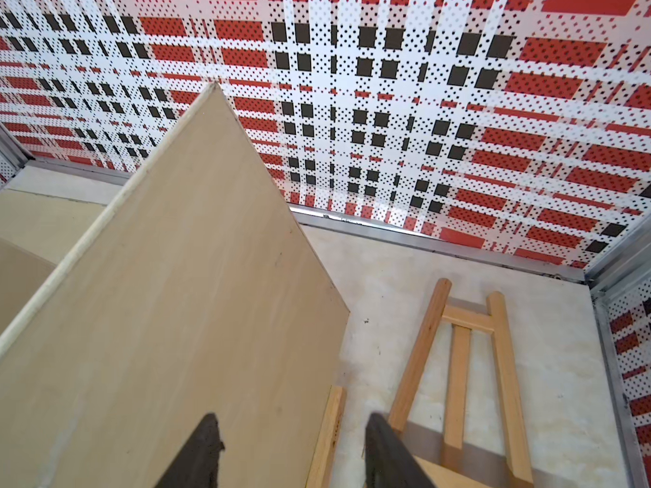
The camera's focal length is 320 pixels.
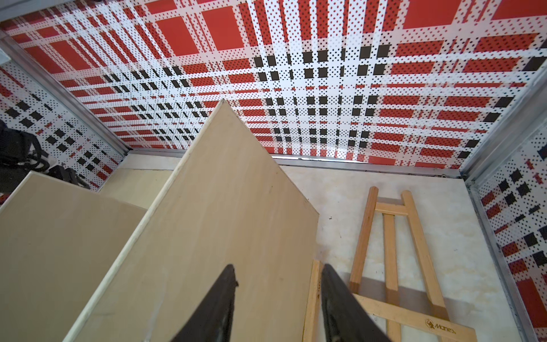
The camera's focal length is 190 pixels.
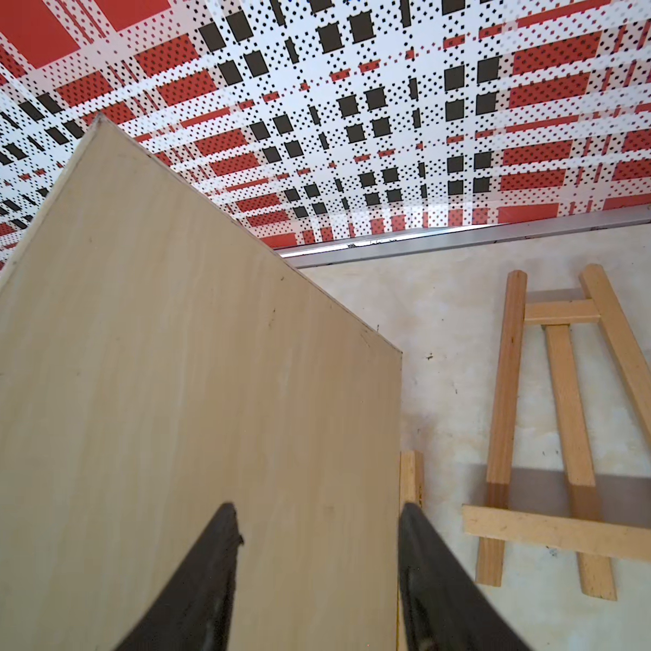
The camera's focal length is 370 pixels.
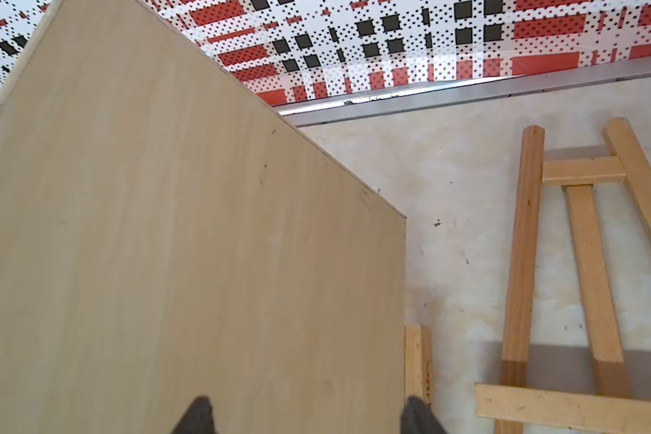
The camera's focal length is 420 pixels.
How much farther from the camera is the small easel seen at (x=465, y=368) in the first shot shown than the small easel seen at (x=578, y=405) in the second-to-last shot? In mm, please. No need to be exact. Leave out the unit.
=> 74
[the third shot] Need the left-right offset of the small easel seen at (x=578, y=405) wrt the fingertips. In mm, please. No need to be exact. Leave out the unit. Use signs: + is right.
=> 239
